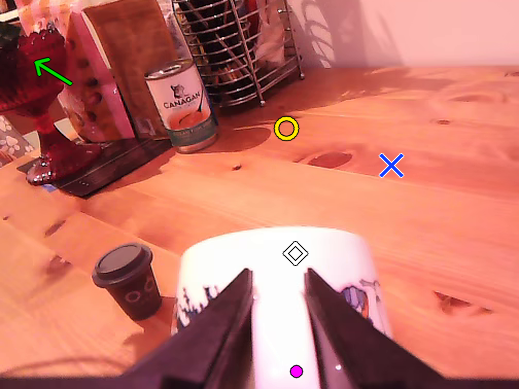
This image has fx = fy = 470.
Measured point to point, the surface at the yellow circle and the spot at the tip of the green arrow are 270 mm apart.
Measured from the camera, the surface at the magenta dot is 110 mm away.
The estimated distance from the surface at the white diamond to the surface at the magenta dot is 42 mm.
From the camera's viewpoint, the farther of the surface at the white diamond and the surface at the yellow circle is the surface at the yellow circle.
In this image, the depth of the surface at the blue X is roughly 372 mm.
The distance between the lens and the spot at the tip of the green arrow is 494 mm.
